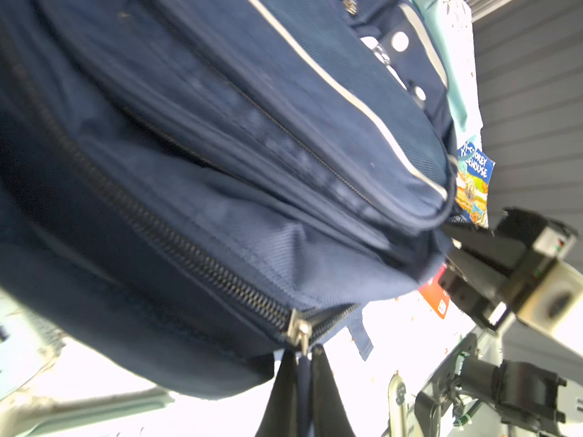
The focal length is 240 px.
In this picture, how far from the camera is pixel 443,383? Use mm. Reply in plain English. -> Pixel 443,383 sits about 424 mm away.
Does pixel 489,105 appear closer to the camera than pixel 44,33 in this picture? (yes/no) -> No.
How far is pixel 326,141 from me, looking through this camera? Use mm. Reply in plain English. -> The depth is 110 mm.
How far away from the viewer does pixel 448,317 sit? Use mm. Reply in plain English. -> About 463 mm.
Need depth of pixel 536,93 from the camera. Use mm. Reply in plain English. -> I'd estimate 555 mm.
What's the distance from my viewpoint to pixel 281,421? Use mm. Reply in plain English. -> Its depth is about 61 mm.
